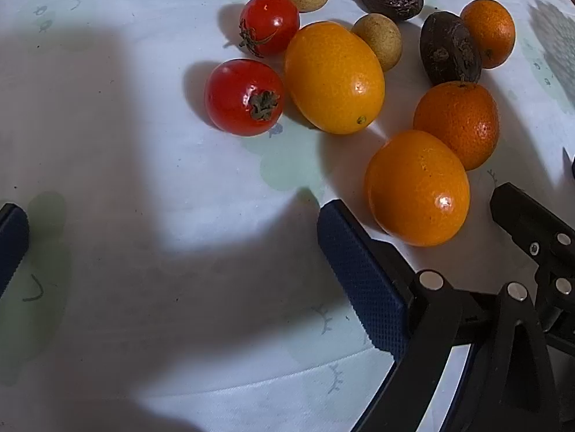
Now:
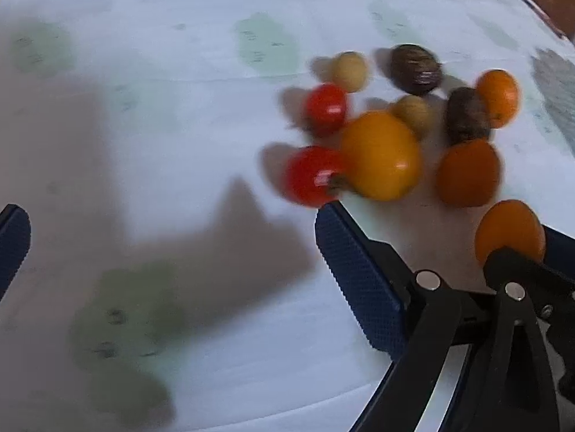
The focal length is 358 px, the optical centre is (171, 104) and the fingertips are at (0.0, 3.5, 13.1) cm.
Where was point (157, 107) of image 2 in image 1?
[74, 24]
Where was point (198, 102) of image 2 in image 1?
[123, 18]
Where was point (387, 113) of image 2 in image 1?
[346, 29]
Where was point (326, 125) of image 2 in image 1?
[266, 40]
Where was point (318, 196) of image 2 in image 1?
[245, 121]
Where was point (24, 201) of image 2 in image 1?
out of view
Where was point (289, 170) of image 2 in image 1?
[211, 87]
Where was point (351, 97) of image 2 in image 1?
[305, 16]
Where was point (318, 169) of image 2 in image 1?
[247, 85]
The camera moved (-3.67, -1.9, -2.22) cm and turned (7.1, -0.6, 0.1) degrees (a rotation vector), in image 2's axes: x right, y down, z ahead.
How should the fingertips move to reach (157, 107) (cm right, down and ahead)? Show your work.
Same point in image 1: (74, 24)
Lens distortion: small
With the camera's turn undone = (74, 24) rotated by (-7.1, 0.6, -0.1) degrees = (80, 70)
Parallax in x = 80 - 157 = -77 px
Pixels from centre = 80 - 171 = -91 px
Depth = (focal length × move right - pixels from centre × move ahead) / parallax = (358 × (-3.67) - (-91) × (-2.22)) / (-77) = (-1313.86 - 202.02) / (-77) = -1515.88 / (-77) = 19.7 cm
Right of the camera = (x - centre x) × depth / focal length = (157 - 171) × 19.7 / 358 = -0.8 cm
Down from the camera = (y - centre y) × depth / focal length = (107 - 104) × 19.7 / 358 = 0.2 cm
Offset = (right, down, depth) - fingertips = (-0.8, 0.2, 19.7) - (0.0, 3.5, 13.1) = (-0.8, -3.3, 6.6) cm
Is that point where the fingertips would close? no
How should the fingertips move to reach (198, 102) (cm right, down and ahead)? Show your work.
Same point in image 1: (123, 18)
Lens distortion: small
With the camera's turn undone = (123, 18) rotated by (-7.1, 0.6, -0.1) degrees = (128, 64)
Parallax in x = 128 - 198 = -70 px
Pixels from centre = 128 - 171 = -43 px
Depth = (focal length × move right - pixels from centre × move ahead) / parallax = (358 × (-3.67) - (-43) × (-2.22)) / (-70) = (-1313.86 - 95.46) / (-70) = -1409.32 / (-70) = 20.1 cm
Right of the camera = (x - centre x) × depth / focal length = (198 - 171) × 20.1 / 358 = 1.5 cm
Down from the camera = (y - centre y) × depth / focal length = (102 - 104) × 20.1 / 358 = -0.1 cm
Offset = (right, down, depth) - fingertips = (1.5, -0.1, 20.1) - (0.0, 3.5, 13.1) = (1.5, -3.6, 7.0) cm
Is that point where the fingertips would close? no
